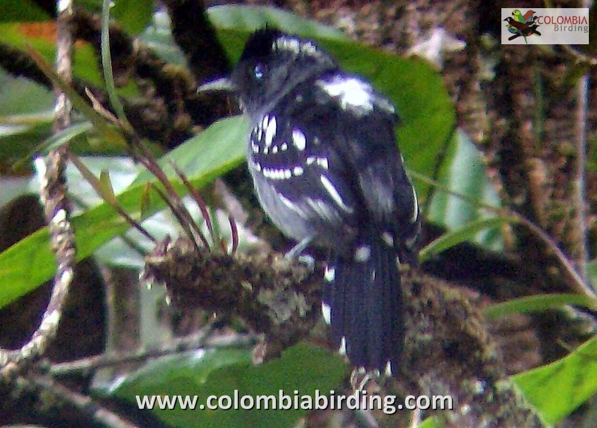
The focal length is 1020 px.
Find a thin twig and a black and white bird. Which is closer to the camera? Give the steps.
Thin twig: at (581, 176), depth ≈ 38.3 cm
Black and white bird: at (332, 183), depth ≈ 33.4 cm
Comparison: 33.4 < 38.3
Closer: black and white bird
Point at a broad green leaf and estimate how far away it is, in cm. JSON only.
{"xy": [469, 186], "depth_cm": 37.4}
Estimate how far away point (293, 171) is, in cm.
34.0
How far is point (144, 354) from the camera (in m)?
0.37
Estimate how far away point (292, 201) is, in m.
0.34
